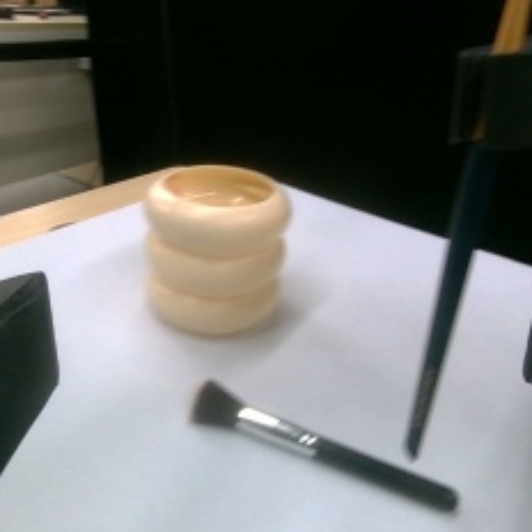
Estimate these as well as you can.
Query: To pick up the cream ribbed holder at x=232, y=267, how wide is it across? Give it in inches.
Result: about 3.7 in
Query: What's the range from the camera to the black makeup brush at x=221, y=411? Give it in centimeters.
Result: about 28.1 cm
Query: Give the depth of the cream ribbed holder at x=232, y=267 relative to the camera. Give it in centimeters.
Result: about 32.8 cm
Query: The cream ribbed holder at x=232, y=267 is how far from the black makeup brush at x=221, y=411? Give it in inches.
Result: about 3.7 in
